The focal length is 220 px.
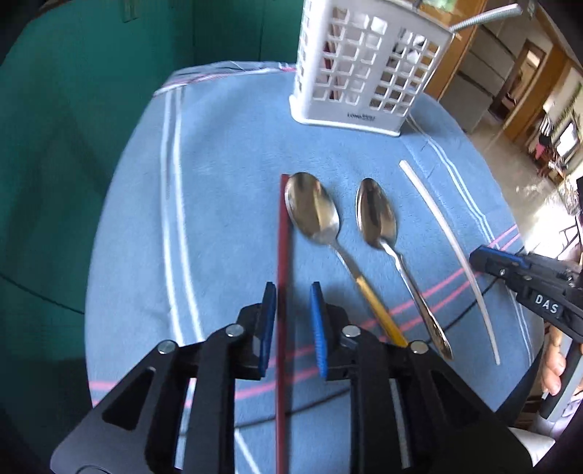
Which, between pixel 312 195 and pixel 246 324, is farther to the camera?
pixel 312 195

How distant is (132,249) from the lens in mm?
131

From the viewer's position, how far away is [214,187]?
0.542ft

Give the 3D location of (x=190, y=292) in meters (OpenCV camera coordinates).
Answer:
(-0.063, 0.038, 0.126)

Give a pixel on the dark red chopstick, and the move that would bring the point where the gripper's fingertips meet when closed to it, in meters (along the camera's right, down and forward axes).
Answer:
[283, 255], offset (-0.005, -0.019, 0.016)

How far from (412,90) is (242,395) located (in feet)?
0.967

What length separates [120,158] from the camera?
16.9cm

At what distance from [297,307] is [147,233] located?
117 millimetres

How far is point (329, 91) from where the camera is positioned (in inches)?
7.26

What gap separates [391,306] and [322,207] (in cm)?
8.5

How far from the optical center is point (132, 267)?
12.5 cm

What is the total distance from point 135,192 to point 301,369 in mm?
182

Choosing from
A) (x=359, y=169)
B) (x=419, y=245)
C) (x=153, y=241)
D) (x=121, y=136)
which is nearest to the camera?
(x=153, y=241)

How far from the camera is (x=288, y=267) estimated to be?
14.4cm

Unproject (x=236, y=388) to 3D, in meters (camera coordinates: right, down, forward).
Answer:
(-0.031, 0.089, 0.103)

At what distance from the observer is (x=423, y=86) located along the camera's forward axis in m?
0.169

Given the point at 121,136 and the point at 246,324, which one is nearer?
the point at 246,324

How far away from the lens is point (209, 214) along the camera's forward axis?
0.153 metres
